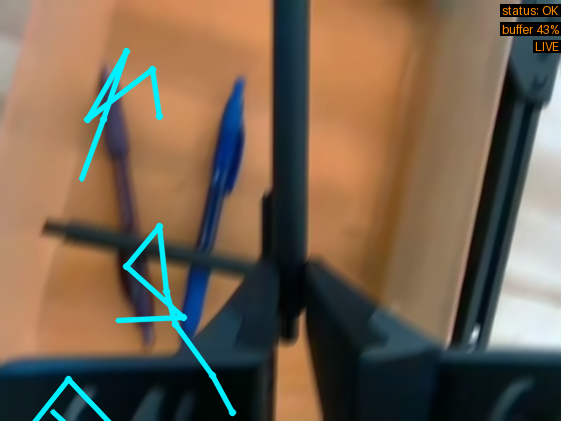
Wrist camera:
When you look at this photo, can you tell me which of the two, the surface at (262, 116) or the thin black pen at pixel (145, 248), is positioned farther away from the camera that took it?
The surface at (262, 116)
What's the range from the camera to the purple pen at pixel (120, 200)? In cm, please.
About 18.7 centimeters
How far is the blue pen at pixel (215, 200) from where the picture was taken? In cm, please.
About 19.6 centimeters
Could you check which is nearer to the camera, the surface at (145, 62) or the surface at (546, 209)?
The surface at (145, 62)
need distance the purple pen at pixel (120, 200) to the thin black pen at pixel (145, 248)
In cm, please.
About 3.3 centimeters
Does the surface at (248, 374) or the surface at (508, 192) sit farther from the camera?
The surface at (508, 192)
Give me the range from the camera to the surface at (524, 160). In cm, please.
About 23.9 centimeters
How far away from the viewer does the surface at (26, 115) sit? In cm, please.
About 17.7 centimeters
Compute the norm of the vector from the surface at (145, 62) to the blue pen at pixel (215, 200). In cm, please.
About 8.0 centimeters
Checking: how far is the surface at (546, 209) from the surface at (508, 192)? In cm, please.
About 5.7 centimeters
